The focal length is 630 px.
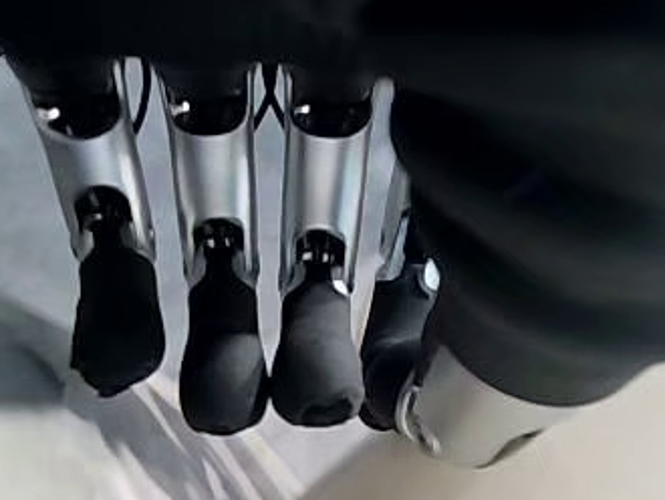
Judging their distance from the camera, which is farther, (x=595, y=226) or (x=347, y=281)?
(x=347, y=281)

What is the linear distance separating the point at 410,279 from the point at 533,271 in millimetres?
73

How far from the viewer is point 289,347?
5.44 inches

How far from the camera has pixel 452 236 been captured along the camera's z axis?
8.0 cm

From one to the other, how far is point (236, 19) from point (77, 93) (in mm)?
67

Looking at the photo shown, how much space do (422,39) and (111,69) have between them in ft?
0.265

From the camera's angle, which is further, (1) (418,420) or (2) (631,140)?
(1) (418,420)

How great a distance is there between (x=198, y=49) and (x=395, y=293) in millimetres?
86

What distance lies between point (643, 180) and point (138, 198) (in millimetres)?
110

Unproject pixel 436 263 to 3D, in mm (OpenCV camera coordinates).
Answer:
(14, 2, 86)

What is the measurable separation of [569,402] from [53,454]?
81 mm

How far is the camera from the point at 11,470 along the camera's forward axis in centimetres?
8.5

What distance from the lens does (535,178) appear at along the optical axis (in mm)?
68

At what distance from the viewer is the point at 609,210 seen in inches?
2.54

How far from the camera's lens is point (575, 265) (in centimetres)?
6.9

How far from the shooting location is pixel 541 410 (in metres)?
0.093

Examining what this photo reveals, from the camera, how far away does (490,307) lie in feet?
0.270

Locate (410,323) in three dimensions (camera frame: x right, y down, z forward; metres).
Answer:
(0.017, 0.017, 0.142)

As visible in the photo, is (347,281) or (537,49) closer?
(537,49)

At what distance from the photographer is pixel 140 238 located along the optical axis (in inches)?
5.60

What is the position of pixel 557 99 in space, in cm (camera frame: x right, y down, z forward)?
(1.9, -1.2, 5.7)
